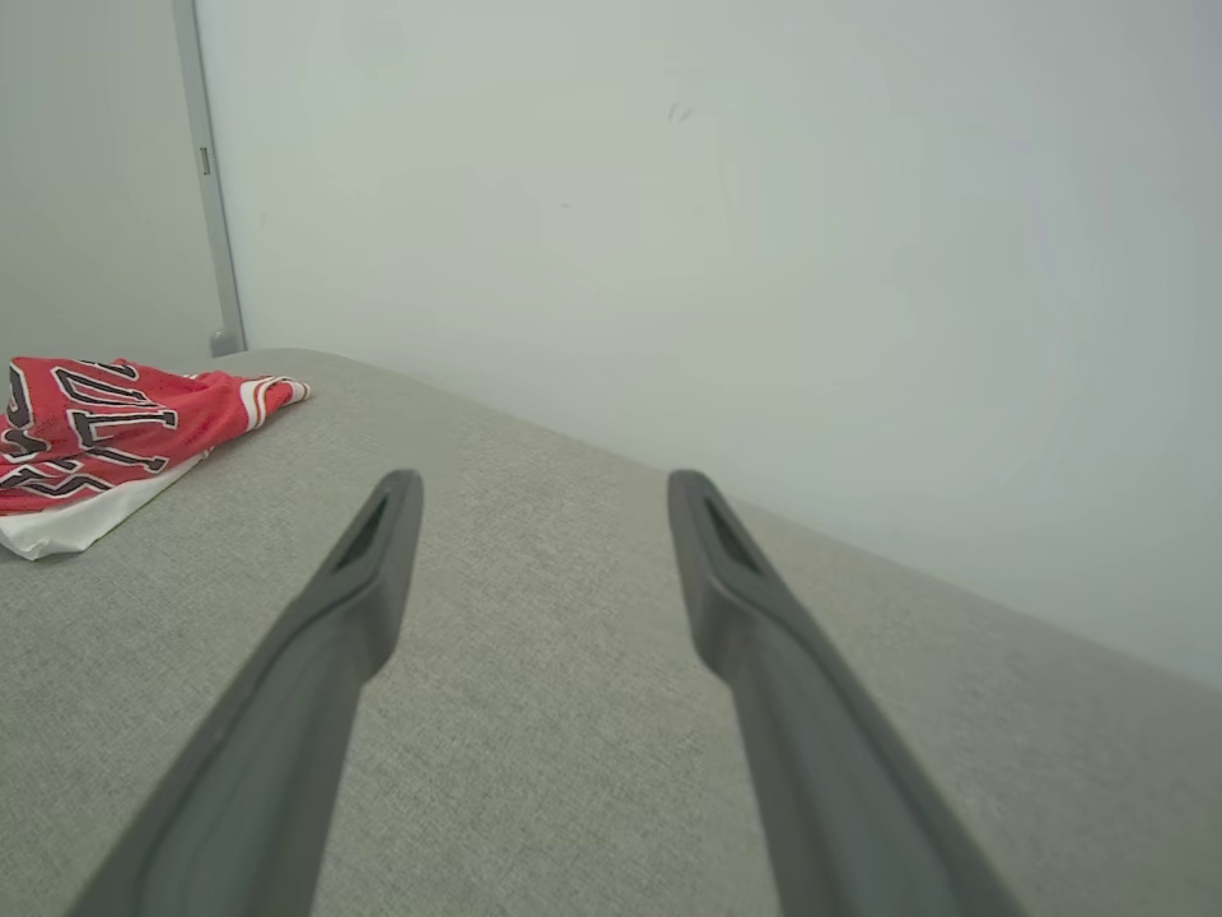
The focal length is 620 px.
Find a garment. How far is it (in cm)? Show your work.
Position in the image: (32, 445)
Edge pixels: (25, 558), (29, 358)
Apparent span = √((29 − 25)² + (558 − 358)²) = 200 px
Physical span ≈ 11.7 cm
Depth = focal length × physical span / apparent span = 620 × 11.7 / 200 = 36.3 cm
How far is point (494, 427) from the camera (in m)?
0.529
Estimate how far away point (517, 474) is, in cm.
45.0
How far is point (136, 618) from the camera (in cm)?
30.4
